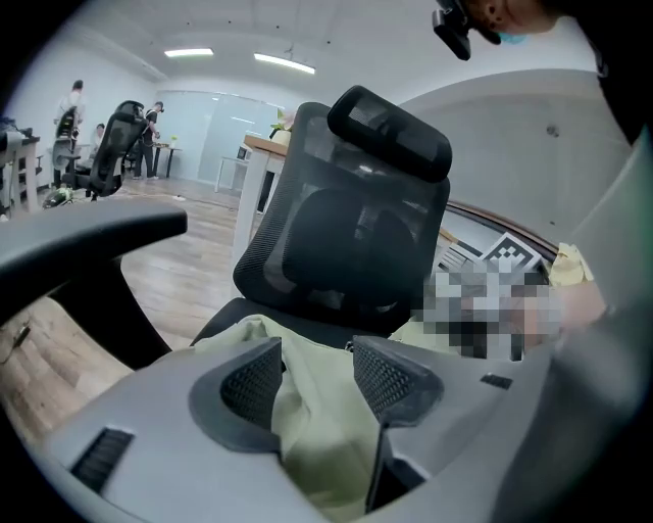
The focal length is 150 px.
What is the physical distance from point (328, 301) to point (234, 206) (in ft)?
8.773

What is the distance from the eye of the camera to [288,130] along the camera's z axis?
0.425 m

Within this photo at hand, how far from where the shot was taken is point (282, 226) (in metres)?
0.303

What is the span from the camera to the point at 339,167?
13.34 inches

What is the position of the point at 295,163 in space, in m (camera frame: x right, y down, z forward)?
(-0.064, -0.224, 0.313)

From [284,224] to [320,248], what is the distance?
9.2cm

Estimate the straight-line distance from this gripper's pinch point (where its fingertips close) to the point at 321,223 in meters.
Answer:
0.257

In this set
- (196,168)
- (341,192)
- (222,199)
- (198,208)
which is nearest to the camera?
(341,192)

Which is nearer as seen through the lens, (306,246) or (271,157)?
(306,246)

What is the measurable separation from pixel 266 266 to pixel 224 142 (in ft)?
14.871

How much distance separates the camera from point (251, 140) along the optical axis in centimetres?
32.6

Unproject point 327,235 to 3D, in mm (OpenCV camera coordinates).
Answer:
(8, -58, 330)

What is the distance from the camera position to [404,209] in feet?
1.221

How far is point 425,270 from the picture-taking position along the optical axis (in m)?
0.377

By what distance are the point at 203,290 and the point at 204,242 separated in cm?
58.8

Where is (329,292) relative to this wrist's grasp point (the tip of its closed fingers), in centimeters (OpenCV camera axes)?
(0.5, 1.8, 24.6)

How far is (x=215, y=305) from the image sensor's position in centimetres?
71.8

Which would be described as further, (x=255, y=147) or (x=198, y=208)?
(x=198, y=208)

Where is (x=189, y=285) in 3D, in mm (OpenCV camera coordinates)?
(-783, 137, 728)

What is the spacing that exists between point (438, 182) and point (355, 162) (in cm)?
25.5

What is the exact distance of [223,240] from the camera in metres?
1.274

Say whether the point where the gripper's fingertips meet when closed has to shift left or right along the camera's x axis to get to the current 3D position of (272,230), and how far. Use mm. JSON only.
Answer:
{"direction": "left", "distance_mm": 109}

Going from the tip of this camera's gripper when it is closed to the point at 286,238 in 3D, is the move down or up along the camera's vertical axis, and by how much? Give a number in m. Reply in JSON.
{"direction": "up", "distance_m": 0.102}

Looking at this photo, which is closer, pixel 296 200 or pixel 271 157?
pixel 296 200

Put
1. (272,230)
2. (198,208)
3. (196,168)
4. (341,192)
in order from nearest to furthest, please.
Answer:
(272,230), (341,192), (198,208), (196,168)

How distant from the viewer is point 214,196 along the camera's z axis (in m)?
2.415

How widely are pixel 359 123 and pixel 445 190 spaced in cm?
32.9
